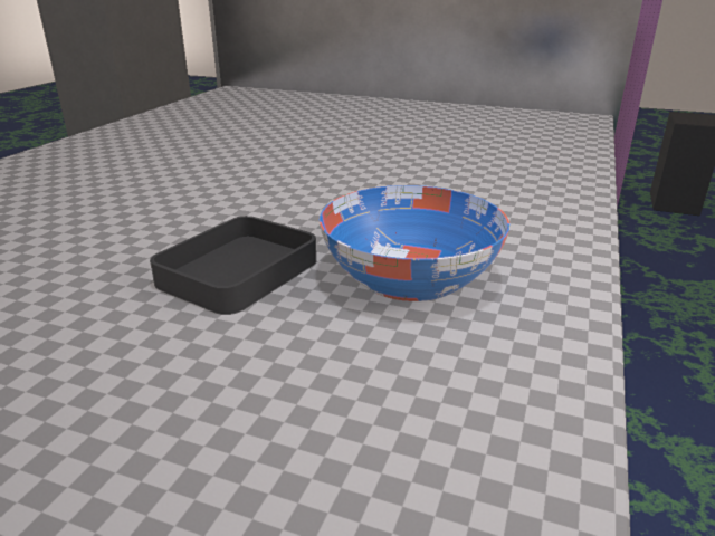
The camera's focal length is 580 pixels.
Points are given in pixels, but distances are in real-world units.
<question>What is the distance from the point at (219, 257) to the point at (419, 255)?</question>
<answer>20 cm</answer>
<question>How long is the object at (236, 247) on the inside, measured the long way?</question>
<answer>13 cm</answer>
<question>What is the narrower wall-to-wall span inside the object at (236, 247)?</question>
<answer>10 cm</answer>
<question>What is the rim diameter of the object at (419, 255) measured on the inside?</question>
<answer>17 cm</answer>
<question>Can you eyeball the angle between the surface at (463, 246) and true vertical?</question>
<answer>41°</answer>
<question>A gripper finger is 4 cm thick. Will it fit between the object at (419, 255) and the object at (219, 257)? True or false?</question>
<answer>false</answer>
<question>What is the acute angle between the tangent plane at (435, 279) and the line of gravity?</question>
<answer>27°</answer>
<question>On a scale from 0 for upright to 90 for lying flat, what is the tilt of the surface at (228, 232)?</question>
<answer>0°</answer>
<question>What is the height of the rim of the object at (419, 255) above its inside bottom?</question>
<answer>5 cm</answer>
